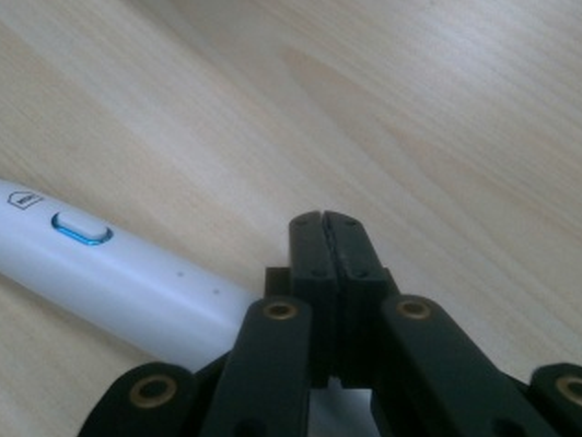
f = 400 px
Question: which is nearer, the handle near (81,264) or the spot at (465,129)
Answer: the handle near (81,264)

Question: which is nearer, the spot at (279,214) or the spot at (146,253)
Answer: the spot at (146,253)

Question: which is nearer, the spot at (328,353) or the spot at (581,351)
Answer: the spot at (328,353)

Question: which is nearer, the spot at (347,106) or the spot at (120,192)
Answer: the spot at (120,192)

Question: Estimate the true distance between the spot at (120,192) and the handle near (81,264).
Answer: 4.9 cm

